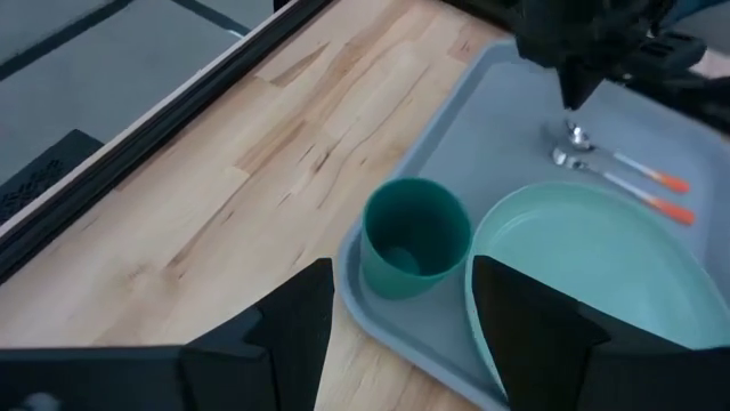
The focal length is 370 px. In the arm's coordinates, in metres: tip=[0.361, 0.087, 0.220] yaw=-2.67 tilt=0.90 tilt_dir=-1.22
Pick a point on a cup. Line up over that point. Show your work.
Cup: pixel (416, 227)
Going straight down, the gripper lands at: (341, 373)
Error right in the picture ≈ 0.057 m
Error up in the picture ≈ 0.111 m
Picture right, in the arm's axes = (cos(yaw), sin(yaw)) = (cos(-2.67), sin(-2.67)) = (-0.891, -0.454)
Picture up, in the arm's axes = (-sin(yaw), cos(yaw)) = (0.454, -0.891)
Move = error right · picture right + error up · picture up = 0.057 · (-0.891, -0.454) + 0.111 · (0.454, -0.891) = (0.000, -0.125) m
Target = tip + move = (0.361, 0.087) + (0.000, -0.125) = (0.361, -0.038) m
Distance to move = √(0.000² + (-0.125)²) = 0.125 m
Lined up before moving (within 0.02 m)? 0.125 ≥ 0.02, so no
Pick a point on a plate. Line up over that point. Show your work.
Plate: pixel (566, 232)
Going straight down, the gripper lands at: (341, 373)
Error right in the picture ≈ 0.226 m
Error up in the picture ≈ 0.136 m
Picture right, in the arm's axes = (cos(yaw), sin(yaw)) = (cos(-2.67), sin(-2.67)) = (-0.891, -0.454)
Picture up, in the arm's axes = (-sin(yaw), cos(yaw)) = (0.454, -0.891)
Move = error right · picture right + error up · picture up = 0.226 · (-0.891, -0.454) + 0.136 · (0.454, -0.891) = (-0.140, -0.224) m
Target = tip + move = (0.361, 0.087) + (-0.140, -0.224) = (0.221, -0.137) m
Distance to move = √((-0.140)² + (-0.224)²) = 0.264 m
Lined up before moving (within 0.02 m)? 0.264 ≥ 0.02, so no
